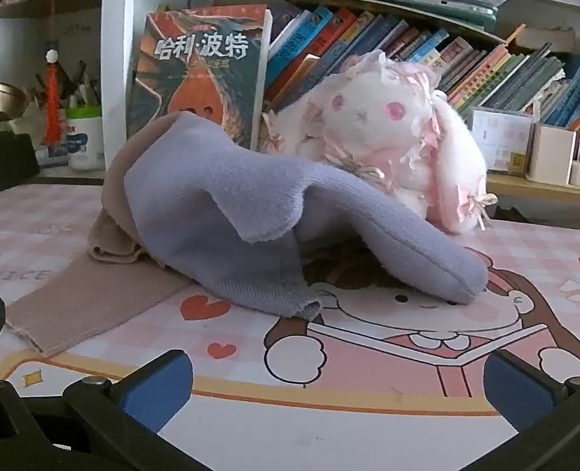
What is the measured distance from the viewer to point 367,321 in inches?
11.09

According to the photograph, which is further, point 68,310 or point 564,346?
point 68,310

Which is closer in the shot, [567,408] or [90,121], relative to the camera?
[567,408]

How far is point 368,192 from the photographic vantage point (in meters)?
0.238

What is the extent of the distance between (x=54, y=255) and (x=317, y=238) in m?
0.236

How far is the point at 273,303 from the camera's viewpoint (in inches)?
11.35

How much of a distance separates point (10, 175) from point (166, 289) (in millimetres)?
457

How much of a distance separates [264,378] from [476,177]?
1.002 feet

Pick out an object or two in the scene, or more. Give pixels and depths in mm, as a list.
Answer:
- lavender garment (254, 230): 225 mm
- beige cuff (90, 309): 281 mm

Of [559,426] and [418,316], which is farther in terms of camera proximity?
[418,316]

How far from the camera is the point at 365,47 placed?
537mm

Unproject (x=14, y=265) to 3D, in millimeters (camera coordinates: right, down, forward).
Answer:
(-243, 24, 344)

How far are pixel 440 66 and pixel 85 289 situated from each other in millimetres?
490

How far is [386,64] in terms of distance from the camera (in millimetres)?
419

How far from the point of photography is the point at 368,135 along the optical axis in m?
0.422

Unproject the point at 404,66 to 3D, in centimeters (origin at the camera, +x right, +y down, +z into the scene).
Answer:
(11.0, -16.8, 41.5)

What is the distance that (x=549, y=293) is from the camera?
0.314 meters

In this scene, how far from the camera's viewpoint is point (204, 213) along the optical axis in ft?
0.853
